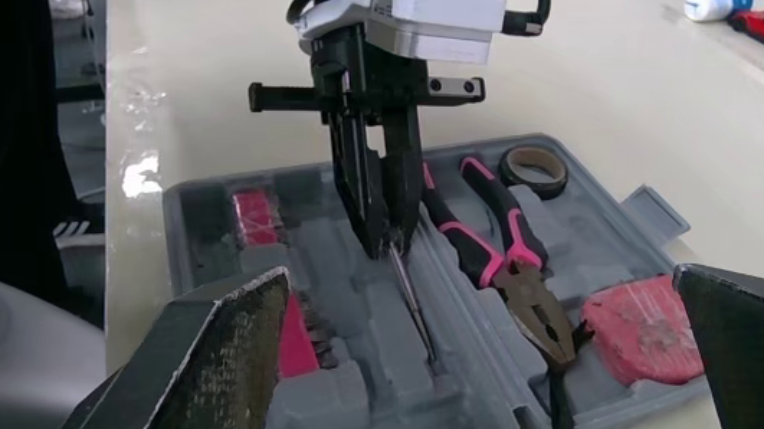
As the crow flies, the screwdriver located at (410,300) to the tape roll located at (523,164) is 0.133 m.
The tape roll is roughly 0.041 m across.
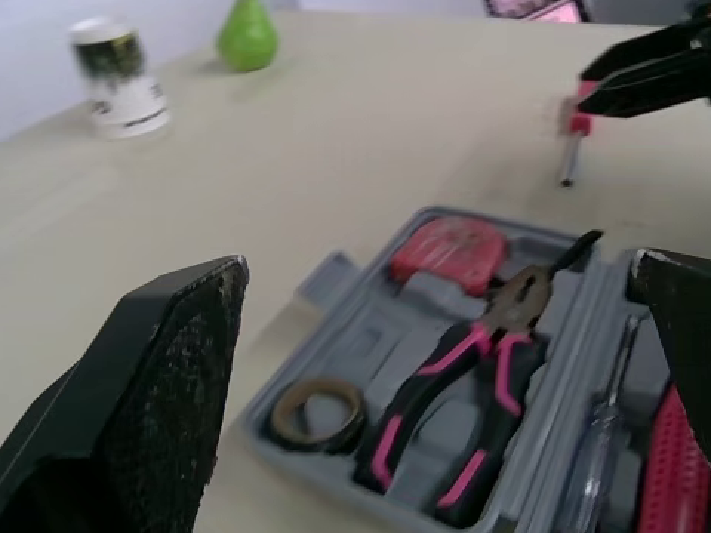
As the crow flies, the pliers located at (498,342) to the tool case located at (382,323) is 0.066 m.
